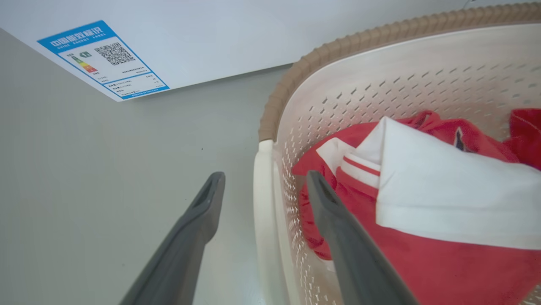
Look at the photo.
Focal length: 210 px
The estimated depth of the surface at column 139, row 74 from the camera is 0.241 m.
Comparing the surface at column 291, row 21 and the surface at column 66, row 200, the smaller distance from the camera belongs to the surface at column 291, row 21.
The distance from the camera to the surface at column 198, row 79 is 0.261 m.
The surface at column 170, row 137 and the surface at column 167, row 73 differ in depth, and the closer of them is the surface at column 167, row 73.
From the viewpoint of this photo, the surface at column 100, row 66 is 0.218 m away.
